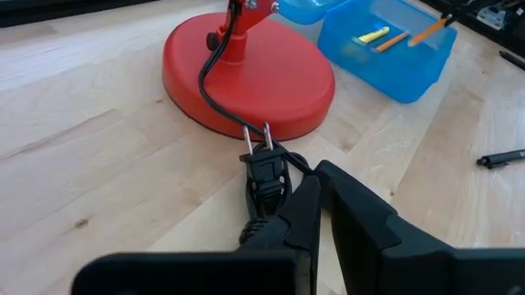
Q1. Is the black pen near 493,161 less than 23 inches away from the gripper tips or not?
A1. Yep.

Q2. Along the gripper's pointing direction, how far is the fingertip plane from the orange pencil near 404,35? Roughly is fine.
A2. Around 36 centimeters.

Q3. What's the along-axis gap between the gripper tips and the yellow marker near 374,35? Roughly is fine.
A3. Around 32 centimeters.

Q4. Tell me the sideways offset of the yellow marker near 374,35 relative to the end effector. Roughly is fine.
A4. 10 centimeters to the right.

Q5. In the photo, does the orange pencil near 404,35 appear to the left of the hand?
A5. Nope.

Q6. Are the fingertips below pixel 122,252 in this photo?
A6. Nope.

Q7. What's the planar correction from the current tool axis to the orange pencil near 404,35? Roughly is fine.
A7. 15 centimeters to the right and 4 centimeters up.

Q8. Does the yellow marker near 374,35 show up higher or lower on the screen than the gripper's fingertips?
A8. Higher.

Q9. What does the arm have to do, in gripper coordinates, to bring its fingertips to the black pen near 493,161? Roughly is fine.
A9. 19 centimeters to the right, 7 centimeters down and 16 centimeters forward.

